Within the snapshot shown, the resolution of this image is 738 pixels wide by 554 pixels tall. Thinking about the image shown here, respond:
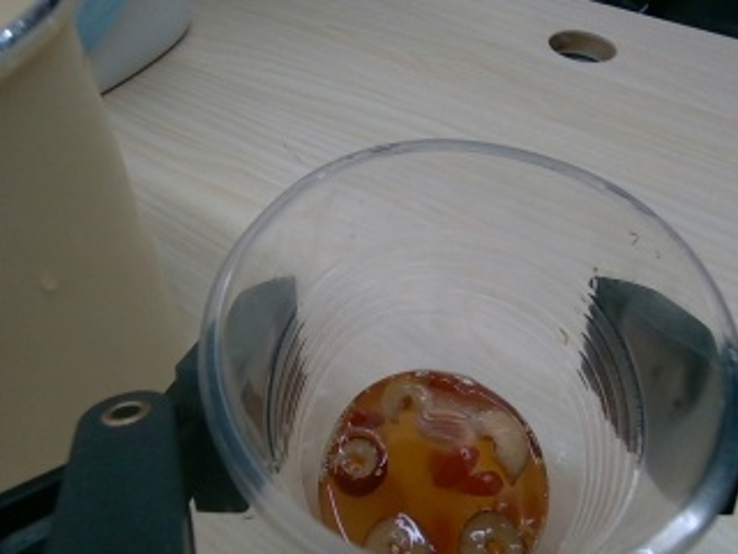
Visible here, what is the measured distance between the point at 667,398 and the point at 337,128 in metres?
0.248

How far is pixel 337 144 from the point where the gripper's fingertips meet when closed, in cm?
19.5

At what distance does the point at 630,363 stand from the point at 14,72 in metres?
0.127

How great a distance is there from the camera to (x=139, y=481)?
0.055m

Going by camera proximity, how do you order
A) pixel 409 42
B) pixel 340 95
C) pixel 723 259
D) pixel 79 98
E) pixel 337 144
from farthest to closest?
pixel 409 42
pixel 340 95
pixel 337 144
pixel 723 259
pixel 79 98

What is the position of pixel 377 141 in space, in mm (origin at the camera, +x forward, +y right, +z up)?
(287, 5, 77)

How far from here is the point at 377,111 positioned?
1.003ft

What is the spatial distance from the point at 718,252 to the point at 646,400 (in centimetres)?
18.7

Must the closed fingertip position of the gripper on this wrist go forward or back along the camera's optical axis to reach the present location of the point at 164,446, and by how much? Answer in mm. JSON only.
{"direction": "back", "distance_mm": 52}

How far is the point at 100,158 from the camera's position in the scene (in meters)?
0.132

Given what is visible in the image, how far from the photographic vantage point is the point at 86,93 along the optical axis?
0.121m

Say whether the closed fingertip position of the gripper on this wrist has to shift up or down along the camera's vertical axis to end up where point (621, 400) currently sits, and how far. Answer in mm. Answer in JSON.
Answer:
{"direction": "down", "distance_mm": 18}

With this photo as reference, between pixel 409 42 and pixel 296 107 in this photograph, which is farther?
pixel 409 42

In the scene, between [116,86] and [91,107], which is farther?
[116,86]

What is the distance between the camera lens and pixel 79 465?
0.186ft

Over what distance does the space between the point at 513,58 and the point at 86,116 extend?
0.305 m

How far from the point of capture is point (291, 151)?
282 millimetres

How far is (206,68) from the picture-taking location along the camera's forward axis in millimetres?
340

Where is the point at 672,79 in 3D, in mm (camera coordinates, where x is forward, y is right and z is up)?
(331, 209, 136)

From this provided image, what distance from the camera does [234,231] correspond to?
242 millimetres

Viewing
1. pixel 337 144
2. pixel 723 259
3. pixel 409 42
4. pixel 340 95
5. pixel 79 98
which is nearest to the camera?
pixel 79 98

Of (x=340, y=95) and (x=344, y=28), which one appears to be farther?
(x=344, y=28)

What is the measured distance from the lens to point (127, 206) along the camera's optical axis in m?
0.149

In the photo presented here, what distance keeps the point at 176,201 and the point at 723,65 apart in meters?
0.381

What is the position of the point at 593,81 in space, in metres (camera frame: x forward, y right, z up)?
(0.329, 0.152, 0.132)

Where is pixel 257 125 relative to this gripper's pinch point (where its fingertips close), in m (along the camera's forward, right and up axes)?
(0.185, -0.080, 0.095)

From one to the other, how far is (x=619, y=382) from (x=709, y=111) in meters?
0.295
